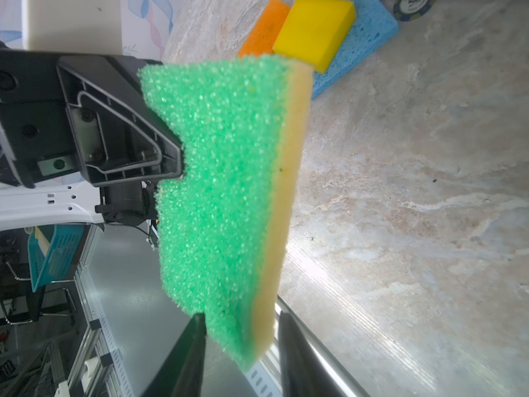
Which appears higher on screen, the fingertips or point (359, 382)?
The fingertips.
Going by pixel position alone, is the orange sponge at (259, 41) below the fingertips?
No.
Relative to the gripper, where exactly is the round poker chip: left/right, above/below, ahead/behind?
20.0 centimeters to the right, 15.2 centimeters up, 25.5 centimeters forward.
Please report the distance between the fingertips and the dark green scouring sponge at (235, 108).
8.1 centimeters.
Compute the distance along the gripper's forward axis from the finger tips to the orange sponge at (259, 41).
37.0 centimeters.
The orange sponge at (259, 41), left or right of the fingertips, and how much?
3.4 centimeters to the right.
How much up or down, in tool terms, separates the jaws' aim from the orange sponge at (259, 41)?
13.6 centimeters up.
